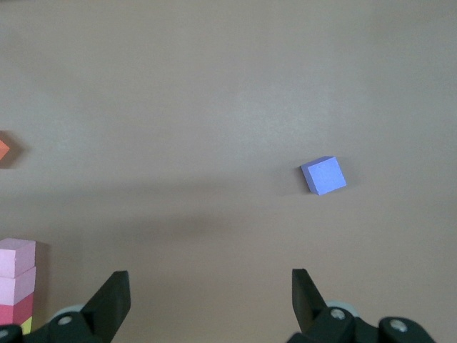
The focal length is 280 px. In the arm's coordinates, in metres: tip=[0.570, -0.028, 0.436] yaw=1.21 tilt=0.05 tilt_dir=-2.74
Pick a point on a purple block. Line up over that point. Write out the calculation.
Purple block: pixel (323, 171)
Going straight down, the gripper lands at: (230, 184)
Gap right in the picture ≈ 0.181 m
Gap up in the picture ≈ 0.029 m
Picture right, in the arm's axes = (cos(yaw), sin(yaw)) = (cos(1.21), sin(1.21)) = (0.353, 0.936)
Picture up, in the arm's axes = (-sin(yaw), cos(yaw)) = (-0.936, 0.353)
Move = gap right × picture right + gap up × picture up = 0.181 × (0.353, 0.936) + 0.029 × (-0.936, 0.353) = (0.037, 0.180) m
New position = tip + move = (0.570, -0.028) + (0.037, 0.180) = (0.607, 0.152) m
Distance to move = √(0.037² + 0.180²) = 0.184 m
Lined up to begin with (within 0.02 m)? 0.184 ≥ 0.02, so no
